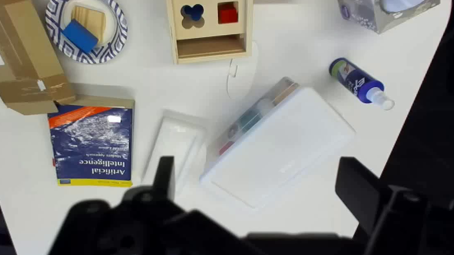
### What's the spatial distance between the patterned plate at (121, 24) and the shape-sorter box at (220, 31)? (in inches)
I'd say 8.3 in.

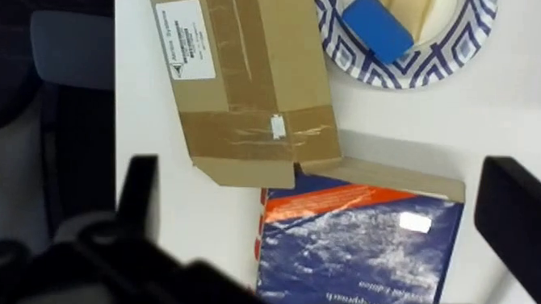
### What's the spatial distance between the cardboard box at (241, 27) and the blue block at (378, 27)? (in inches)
I'd say 4.7 in.

